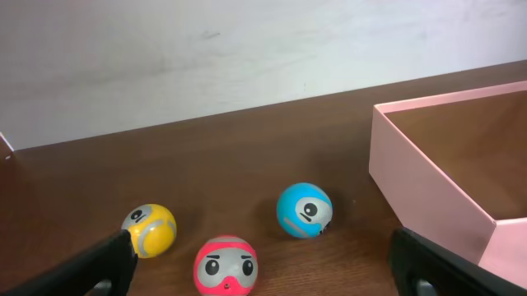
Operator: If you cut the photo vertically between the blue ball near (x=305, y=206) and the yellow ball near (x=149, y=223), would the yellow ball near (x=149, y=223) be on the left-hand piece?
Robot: yes
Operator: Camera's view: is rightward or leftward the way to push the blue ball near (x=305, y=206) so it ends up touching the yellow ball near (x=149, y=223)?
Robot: leftward
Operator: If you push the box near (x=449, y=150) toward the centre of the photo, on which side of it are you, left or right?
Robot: right
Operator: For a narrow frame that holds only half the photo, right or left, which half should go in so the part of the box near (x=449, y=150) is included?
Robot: right
